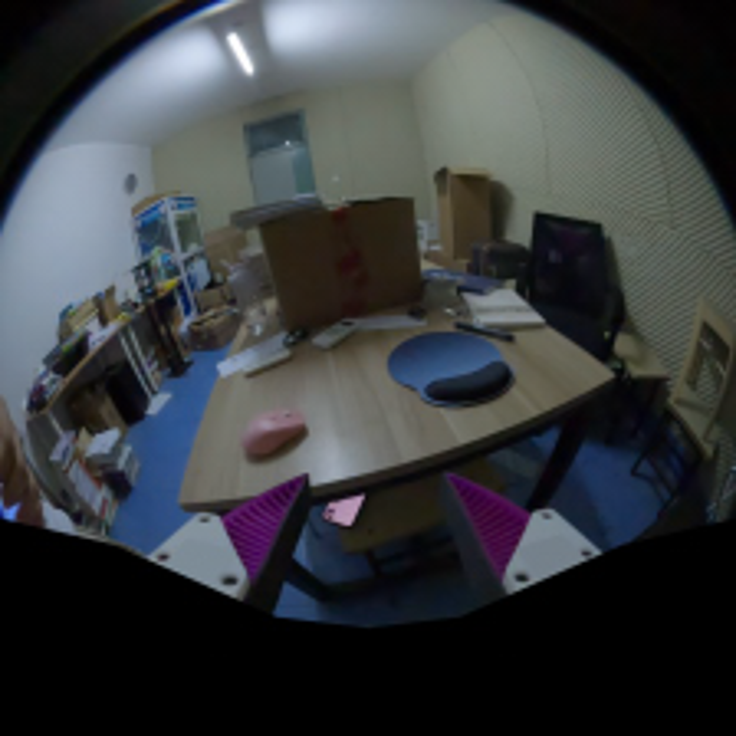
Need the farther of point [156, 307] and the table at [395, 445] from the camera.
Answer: point [156, 307]
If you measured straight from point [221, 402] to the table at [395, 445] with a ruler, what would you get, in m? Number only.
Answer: 0.378
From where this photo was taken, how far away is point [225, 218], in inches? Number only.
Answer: 126.6
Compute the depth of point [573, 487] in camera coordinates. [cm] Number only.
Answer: 90.7
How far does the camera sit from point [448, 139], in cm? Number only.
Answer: 238.1
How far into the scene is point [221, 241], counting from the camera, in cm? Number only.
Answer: 286.9
